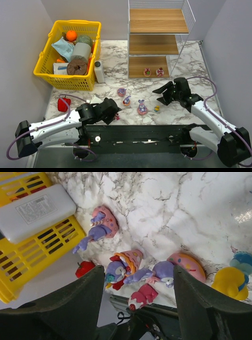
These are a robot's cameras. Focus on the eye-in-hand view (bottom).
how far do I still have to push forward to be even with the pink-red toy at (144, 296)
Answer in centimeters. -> ~8.7 cm
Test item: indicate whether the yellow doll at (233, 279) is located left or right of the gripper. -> right
